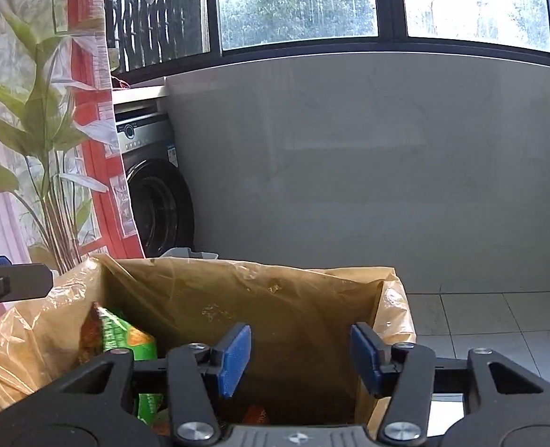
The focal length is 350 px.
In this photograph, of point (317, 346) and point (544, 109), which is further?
point (544, 109)

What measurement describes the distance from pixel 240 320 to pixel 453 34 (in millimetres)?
1385

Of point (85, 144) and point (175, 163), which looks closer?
point (85, 144)

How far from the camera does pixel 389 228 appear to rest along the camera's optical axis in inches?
52.09

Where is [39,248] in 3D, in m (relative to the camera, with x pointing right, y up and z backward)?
(-0.442, -0.040, -0.552)

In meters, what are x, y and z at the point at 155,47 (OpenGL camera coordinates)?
(-0.583, 0.846, -1.479)

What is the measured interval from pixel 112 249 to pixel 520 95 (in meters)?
1.388

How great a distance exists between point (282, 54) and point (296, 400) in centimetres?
128.0

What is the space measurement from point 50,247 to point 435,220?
125.4 centimetres

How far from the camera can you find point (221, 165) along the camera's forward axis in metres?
1.398

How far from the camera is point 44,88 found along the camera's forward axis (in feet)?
1.714

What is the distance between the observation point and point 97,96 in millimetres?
651

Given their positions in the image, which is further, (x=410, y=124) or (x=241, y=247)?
(x=241, y=247)

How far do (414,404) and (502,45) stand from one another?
153.7 centimetres

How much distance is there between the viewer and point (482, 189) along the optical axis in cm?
116.6

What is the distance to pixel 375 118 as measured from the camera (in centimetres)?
118.8

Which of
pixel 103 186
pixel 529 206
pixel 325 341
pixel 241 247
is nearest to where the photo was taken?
pixel 325 341

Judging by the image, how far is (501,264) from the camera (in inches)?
49.09

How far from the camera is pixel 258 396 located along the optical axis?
303 mm

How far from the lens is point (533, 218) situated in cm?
114.0

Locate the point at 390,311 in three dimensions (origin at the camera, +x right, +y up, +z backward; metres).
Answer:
(0.072, -0.055, -0.208)

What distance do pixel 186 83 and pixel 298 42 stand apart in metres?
0.474

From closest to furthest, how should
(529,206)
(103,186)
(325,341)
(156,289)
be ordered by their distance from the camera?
(325,341)
(156,289)
(103,186)
(529,206)
